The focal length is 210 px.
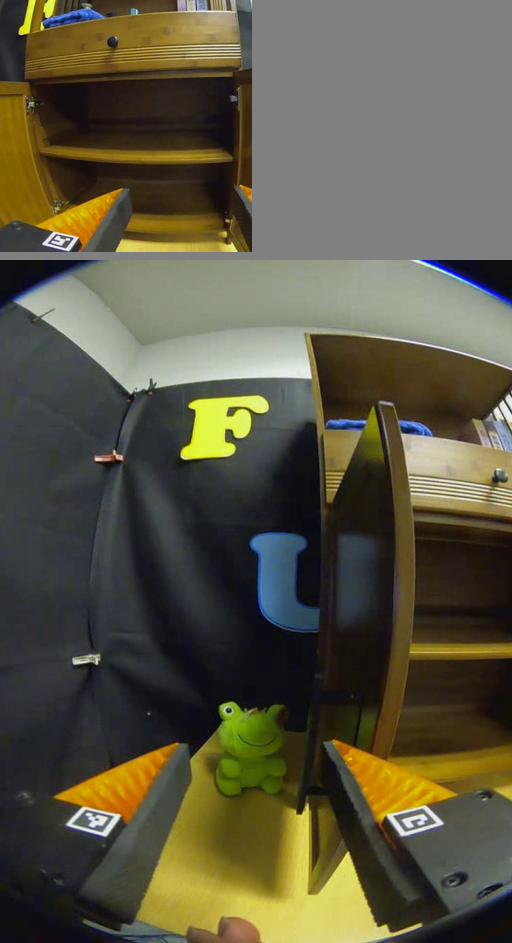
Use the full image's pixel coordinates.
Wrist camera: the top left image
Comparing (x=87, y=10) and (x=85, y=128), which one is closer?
(x=87, y=10)

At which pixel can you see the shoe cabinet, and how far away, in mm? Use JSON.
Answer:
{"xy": [135, 40], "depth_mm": 418}

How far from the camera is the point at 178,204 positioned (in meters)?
0.692

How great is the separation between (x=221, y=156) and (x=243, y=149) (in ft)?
0.242

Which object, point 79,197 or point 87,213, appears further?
point 79,197

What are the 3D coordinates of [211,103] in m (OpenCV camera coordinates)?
(0.337, -0.098, 0.767)

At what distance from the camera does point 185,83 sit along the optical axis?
0.776 meters

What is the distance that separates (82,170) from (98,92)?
14.27 inches

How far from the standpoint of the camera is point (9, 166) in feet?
1.392

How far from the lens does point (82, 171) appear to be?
79.4 cm

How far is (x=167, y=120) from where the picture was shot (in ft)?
2.691

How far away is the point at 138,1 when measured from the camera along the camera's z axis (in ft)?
2.433

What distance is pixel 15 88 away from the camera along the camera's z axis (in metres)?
0.453

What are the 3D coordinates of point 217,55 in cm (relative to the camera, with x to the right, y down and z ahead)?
(18.9, -16.6, 37.8)

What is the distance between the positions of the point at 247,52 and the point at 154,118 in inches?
22.99

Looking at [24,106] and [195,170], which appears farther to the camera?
[195,170]

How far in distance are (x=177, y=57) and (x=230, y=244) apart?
2.124ft

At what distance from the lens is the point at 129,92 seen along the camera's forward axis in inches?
32.74
